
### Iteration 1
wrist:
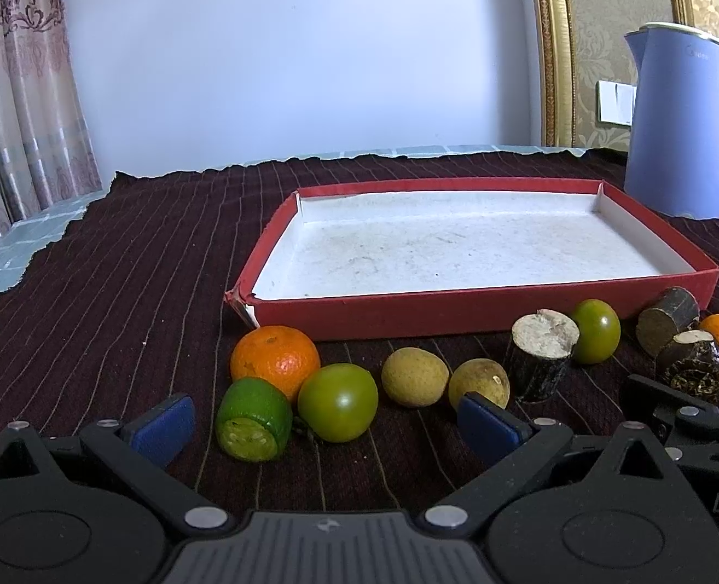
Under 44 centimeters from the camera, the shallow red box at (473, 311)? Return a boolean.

true

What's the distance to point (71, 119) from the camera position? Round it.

91 centimeters or so.

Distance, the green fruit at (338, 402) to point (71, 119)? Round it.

It's about 126 centimeters.

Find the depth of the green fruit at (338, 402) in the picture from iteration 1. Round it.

Roughly 16 centimeters from the viewpoint.

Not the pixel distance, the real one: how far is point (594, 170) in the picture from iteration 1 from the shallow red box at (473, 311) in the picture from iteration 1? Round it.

Around 46 centimeters, point to point.


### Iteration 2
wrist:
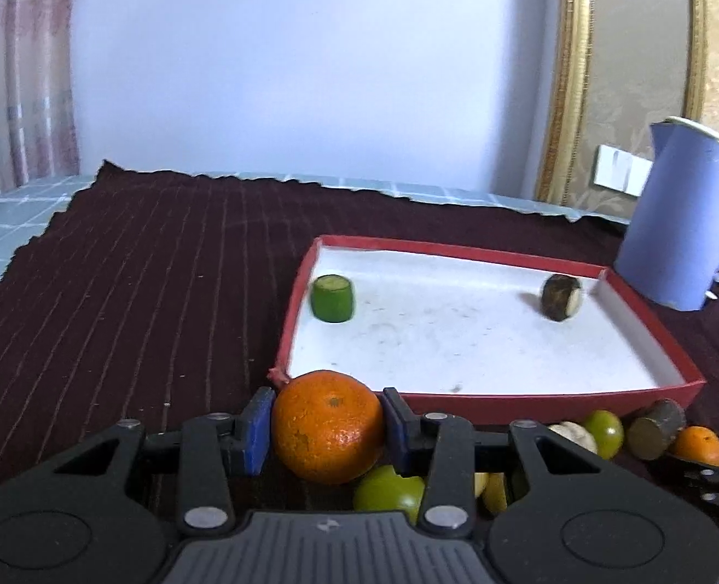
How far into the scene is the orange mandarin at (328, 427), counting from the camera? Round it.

The orange mandarin at (328, 427) sits about 12 centimeters away.

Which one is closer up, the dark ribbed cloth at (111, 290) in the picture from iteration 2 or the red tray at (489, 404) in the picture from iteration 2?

The red tray is closer.

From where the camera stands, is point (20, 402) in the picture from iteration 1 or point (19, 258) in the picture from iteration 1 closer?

Point (20, 402) in the picture from iteration 1 is in front.

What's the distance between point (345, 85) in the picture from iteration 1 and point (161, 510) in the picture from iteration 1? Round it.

~95 centimeters

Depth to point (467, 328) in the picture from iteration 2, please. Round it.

32 centimeters from the camera.

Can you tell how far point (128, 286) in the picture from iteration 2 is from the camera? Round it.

About 32 centimeters from the camera.

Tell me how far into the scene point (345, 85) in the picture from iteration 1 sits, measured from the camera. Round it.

It's 86 centimeters away.

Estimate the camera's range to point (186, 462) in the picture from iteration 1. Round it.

It's about 16 centimeters away.

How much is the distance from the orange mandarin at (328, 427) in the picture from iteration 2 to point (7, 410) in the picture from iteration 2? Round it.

I get 22 centimeters.

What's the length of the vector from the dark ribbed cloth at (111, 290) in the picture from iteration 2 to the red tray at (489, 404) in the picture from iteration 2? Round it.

My estimate is 31 centimeters.

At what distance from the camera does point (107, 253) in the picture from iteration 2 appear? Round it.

Roughly 37 centimeters.

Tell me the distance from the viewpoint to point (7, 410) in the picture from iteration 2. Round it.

Point (7, 410) in the picture from iteration 2 sits about 18 centimeters away.

